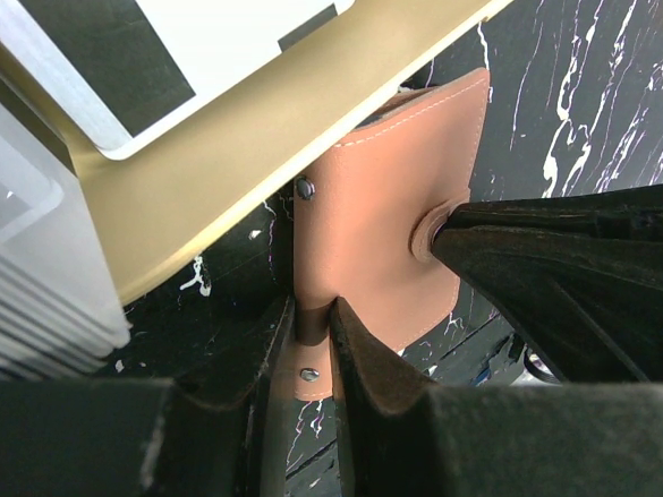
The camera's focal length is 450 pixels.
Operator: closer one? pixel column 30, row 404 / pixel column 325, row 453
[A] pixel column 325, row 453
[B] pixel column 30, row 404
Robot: [B] pixel column 30, row 404
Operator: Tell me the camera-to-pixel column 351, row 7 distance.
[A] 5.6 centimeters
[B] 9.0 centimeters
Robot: [B] 9.0 centimeters
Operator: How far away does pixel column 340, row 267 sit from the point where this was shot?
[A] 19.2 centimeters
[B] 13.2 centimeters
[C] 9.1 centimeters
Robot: [B] 13.2 centimeters
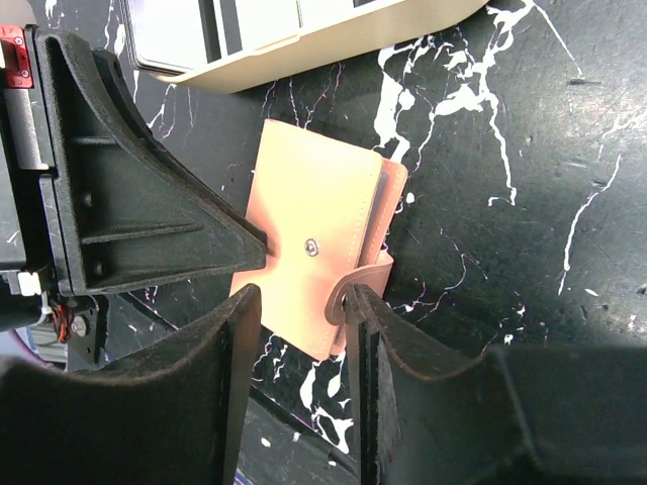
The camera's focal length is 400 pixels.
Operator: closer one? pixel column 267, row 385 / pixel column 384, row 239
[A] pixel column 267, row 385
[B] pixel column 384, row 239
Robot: [B] pixel column 384, row 239
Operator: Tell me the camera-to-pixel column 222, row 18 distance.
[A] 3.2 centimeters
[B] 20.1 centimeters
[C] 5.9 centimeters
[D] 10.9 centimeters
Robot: [B] 20.1 centimeters
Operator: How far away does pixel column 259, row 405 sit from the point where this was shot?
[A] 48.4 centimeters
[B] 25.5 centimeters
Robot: [B] 25.5 centimeters
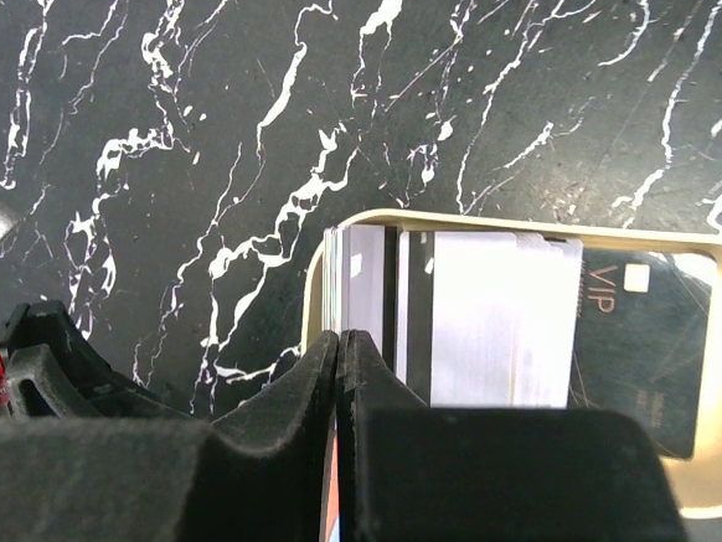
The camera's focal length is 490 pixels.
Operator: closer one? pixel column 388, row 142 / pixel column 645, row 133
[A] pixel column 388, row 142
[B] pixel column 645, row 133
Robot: [B] pixel column 645, row 133
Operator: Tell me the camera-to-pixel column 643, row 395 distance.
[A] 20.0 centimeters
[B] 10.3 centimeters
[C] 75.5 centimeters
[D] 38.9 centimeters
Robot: [A] 20.0 centimeters
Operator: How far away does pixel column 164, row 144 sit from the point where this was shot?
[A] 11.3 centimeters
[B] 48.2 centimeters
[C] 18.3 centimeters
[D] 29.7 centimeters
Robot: [D] 29.7 centimeters
